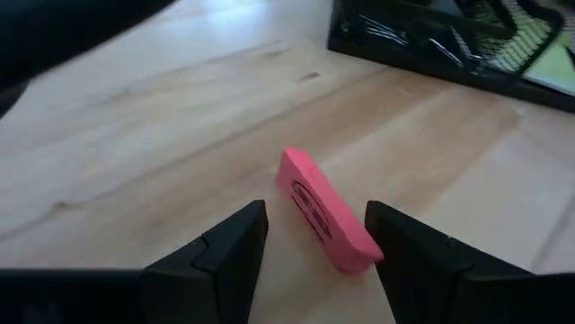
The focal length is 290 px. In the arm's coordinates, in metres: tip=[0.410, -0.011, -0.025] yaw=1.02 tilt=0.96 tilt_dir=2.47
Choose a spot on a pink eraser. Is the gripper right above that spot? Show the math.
Pink eraser: at (325, 211)
Where the gripper would land: (316, 215)
Error right in the image: about -0.001 m
Error up in the image: about -0.006 m
Image right, in the arm's axes = (cos(yaw), sin(yaw)) = (cos(1.02), sin(1.02)) = (0.523, 0.852)
Image up, in the arm's axes = (-sin(yaw), cos(yaw)) = (-0.852, 0.523)
Move = error right * image right + error up * image up = -0.001 * (0.523, 0.852) + (-0.006) * (-0.852, 0.523) = (0.005, -0.004) m
Goal = tip + move = (0.410, -0.011) + (0.005, -0.004) = (0.415, -0.015) m
Length of the move = sqrt(0.005^2 + (-0.004)^2) = 0.006 m
Lined up (within 0.02 m)? 0.006 < 0.02, so yes
